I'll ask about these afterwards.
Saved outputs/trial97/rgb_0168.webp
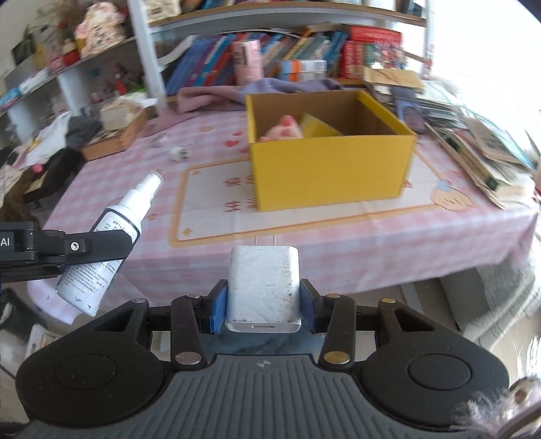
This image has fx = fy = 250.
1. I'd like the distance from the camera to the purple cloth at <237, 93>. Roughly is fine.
Approx. 64 cm.
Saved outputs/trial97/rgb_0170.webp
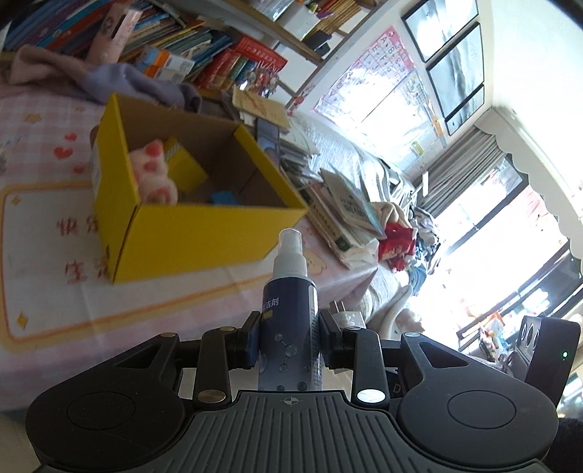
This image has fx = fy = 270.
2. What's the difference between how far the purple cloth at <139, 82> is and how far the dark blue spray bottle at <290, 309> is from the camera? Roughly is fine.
Approx. 31 cm.
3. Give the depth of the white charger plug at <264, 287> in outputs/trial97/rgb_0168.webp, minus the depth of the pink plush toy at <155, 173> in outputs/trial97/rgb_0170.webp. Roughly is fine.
-17 cm.
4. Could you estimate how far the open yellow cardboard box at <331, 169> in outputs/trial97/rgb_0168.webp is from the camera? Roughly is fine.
Approx. 33 cm.
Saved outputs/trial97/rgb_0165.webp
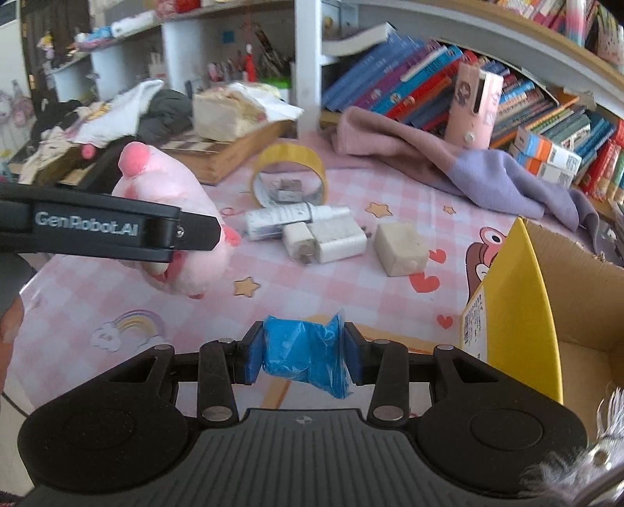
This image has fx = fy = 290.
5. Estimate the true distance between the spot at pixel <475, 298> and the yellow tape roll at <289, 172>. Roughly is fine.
Approx. 32 cm.
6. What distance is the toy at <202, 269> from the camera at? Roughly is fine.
Approx. 14 cm.
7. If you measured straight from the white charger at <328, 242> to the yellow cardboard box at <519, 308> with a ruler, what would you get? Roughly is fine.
Approx. 18 cm.
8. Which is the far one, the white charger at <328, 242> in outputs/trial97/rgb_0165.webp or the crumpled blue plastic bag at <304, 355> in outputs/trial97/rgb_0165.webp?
The white charger.
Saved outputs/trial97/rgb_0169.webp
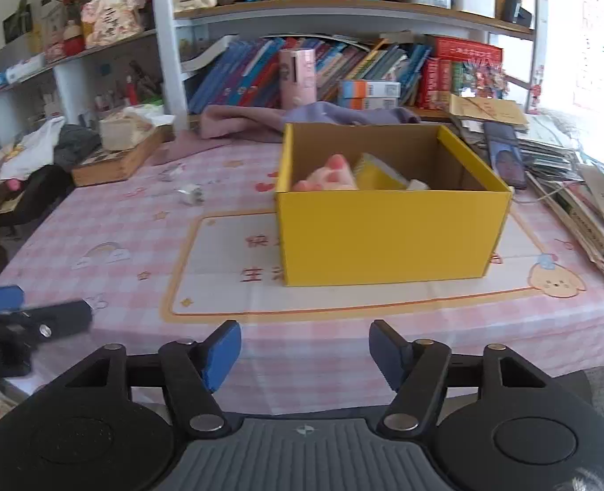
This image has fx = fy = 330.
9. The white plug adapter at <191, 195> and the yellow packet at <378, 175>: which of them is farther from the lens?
The white plug adapter.
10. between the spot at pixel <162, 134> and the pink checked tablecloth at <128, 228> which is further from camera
The spot at pixel <162, 134>.
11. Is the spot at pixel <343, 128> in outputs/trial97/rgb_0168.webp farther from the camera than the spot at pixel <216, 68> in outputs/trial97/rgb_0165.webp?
No.
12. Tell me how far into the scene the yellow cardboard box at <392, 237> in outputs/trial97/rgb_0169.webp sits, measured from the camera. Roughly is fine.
Approx. 32 cm.
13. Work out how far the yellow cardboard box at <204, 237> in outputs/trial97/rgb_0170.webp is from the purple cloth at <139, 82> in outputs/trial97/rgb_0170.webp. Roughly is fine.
Approx. 46 cm.
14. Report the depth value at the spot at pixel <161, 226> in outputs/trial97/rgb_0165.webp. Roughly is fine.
Approx. 10 cm.
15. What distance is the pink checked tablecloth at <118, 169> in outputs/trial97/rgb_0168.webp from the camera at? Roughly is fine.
Approx. 53 cm.
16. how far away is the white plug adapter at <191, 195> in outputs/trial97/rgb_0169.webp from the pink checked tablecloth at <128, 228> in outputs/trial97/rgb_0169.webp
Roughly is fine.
Approx. 11 cm.
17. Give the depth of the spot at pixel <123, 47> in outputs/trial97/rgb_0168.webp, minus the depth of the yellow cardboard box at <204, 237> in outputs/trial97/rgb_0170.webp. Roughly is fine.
48 cm.
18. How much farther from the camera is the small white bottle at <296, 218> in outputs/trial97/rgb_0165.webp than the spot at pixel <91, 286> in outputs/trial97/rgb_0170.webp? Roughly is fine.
9 cm.
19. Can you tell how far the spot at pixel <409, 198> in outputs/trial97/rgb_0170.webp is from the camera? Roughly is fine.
Approx. 262 cm.
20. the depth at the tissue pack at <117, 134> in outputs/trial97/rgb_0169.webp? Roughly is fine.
Approx. 60 cm.
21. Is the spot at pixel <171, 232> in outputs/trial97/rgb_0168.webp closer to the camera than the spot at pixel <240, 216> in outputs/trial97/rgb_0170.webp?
No.
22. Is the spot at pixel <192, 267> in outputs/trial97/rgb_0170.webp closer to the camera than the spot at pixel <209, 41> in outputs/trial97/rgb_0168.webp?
Yes.
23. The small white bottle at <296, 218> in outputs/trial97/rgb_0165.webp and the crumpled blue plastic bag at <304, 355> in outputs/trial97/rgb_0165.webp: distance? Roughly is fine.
Approx. 20 cm.
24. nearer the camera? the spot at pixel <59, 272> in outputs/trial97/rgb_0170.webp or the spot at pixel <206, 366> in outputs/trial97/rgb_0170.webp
The spot at pixel <206, 366> in outputs/trial97/rgb_0170.webp.
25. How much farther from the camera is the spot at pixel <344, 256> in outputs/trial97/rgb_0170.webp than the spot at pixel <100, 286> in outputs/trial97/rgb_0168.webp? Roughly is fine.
48 cm.
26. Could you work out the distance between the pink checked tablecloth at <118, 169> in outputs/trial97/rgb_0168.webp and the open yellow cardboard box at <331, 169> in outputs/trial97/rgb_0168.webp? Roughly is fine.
Approx. 49 cm.
